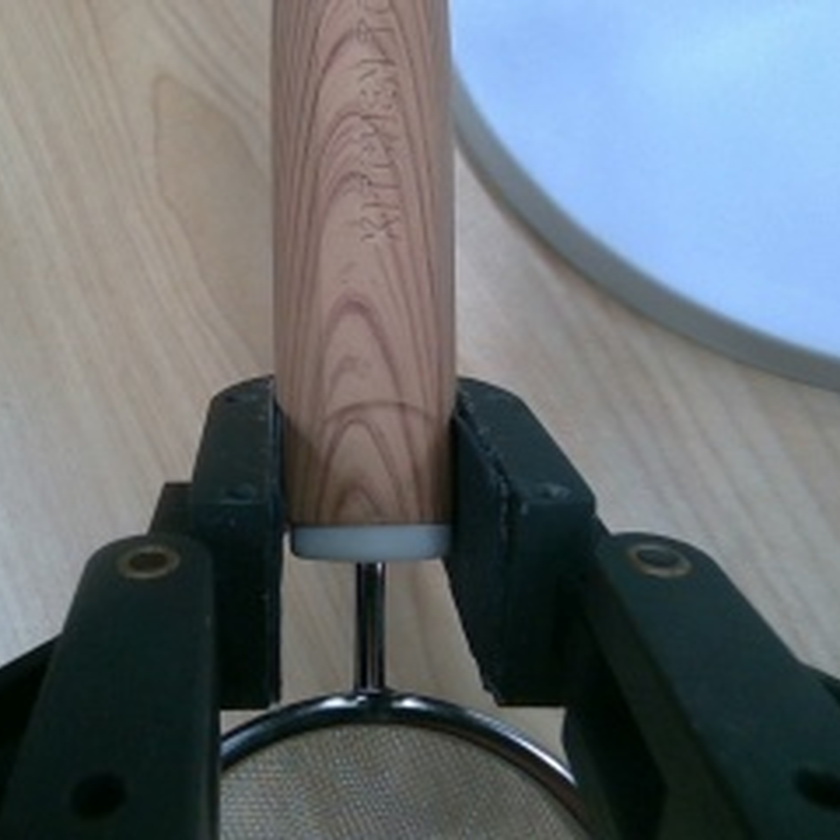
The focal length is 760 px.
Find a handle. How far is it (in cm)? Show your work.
Location: (365, 264)
Edge pixels: (274, 264), (453, 264)
Size in the image = 453 - 274 = 179 px
Actual size: about 2.3 cm
Depth = focal length * actual size / size in the image = 760 * 2.3 / 179 = 9.8 cm
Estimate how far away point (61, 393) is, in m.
0.17
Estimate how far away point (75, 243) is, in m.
0.17
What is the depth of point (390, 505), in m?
0.09
